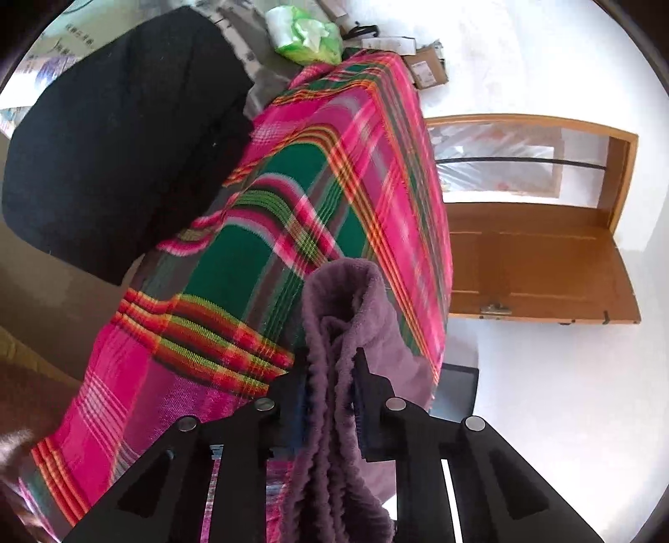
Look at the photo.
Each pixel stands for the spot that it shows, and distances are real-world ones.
The straight-line distance between the spot at [454, 174] and the spot at [416, 422] is 202 centimetres.
Between the spot at [199, 85] and the spot at [454, 174], the lens is nearest to the spot at [199, 85].
Looking through the camera, the spot at [430, 427] is about 6 centimetres away.
From the viewpoint of this photo, the spot at [495, 131] is 120 centimetres away.
